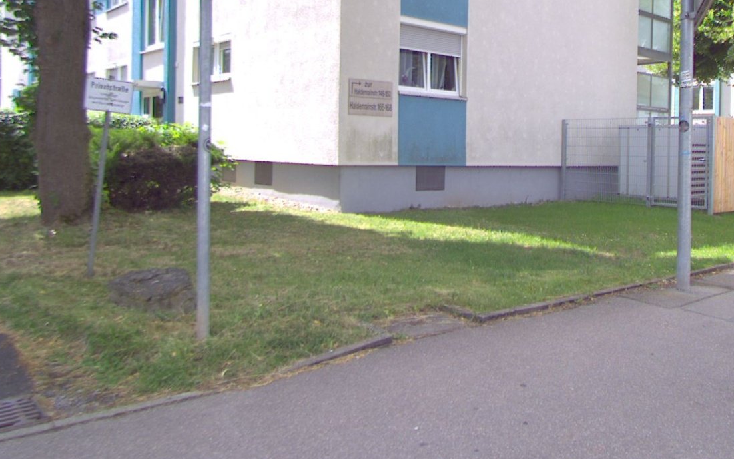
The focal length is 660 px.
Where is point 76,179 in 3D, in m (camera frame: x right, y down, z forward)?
(-3.51, -0.62, 8.70)

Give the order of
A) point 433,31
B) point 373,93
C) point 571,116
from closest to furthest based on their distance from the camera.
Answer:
point 373,93 < point 433,31 < point 571,116

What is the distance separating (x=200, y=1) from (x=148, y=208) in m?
6.95

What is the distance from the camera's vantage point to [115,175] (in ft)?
34.6

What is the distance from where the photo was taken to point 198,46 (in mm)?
16574

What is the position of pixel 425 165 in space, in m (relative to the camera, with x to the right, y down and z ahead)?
(1.16, -1.22, 13.02)

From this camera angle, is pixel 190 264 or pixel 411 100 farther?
pixel 411 100

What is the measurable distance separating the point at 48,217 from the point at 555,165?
34.8ft

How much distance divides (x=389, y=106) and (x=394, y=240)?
3.89m

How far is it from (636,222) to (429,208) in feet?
13.2

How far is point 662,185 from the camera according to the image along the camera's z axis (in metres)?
14.2

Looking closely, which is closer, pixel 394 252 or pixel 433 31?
pixel 394 252

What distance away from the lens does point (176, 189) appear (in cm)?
1131

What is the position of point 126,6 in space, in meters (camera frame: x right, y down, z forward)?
(-7.09, -6.43, 20.37)

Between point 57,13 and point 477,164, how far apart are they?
8151 millimetres

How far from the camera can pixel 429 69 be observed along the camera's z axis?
12816mm

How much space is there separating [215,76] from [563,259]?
35.1ft

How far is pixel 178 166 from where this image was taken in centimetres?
1096

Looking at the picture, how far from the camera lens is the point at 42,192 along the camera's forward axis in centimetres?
875

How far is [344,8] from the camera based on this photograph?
11354 mm

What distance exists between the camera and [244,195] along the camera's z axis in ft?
45.5

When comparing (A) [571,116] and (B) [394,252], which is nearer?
(B) [394,252]

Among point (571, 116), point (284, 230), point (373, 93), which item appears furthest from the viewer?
point (571, 116)
